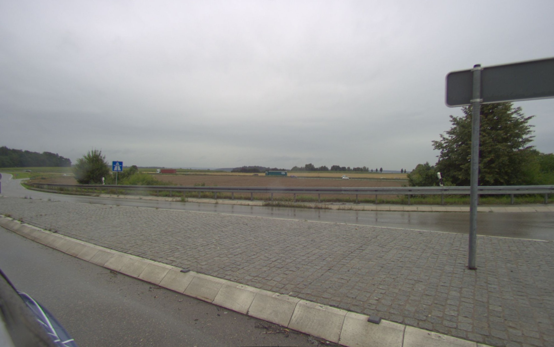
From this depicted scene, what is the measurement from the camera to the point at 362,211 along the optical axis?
1182cm

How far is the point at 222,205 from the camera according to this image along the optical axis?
49.1ft

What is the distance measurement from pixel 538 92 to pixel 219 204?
44.4 ft

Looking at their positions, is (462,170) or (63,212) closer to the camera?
(63,212)

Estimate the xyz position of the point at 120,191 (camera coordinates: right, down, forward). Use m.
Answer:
(-12.25, 1.51, 23.13)

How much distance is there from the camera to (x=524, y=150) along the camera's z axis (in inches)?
578

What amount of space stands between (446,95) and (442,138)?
15.2m

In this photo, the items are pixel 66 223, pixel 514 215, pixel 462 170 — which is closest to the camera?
pixel 66 223

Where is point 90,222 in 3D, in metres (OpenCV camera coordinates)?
(-4.96, 1.31, 7.82)

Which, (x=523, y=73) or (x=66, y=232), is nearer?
(x=523, y=73)

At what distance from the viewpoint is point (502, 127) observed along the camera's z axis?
15339mm

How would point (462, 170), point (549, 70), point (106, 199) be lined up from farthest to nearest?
point (106, 199) → point (462, 170) → point (549, 70)

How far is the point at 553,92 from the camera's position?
3.29 m

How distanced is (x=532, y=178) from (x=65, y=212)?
71.1 feet

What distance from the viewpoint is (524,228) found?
440 inches

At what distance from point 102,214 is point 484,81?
33.3 ft

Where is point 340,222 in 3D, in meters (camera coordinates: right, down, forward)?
(3.06, 2.17, 12.99)

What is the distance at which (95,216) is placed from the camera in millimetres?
8993

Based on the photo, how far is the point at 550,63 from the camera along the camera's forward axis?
3342 millimetres

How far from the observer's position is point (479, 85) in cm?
361

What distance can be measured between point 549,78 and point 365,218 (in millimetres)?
9847

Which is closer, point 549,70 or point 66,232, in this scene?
point 549,70

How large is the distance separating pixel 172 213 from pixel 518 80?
8943mm
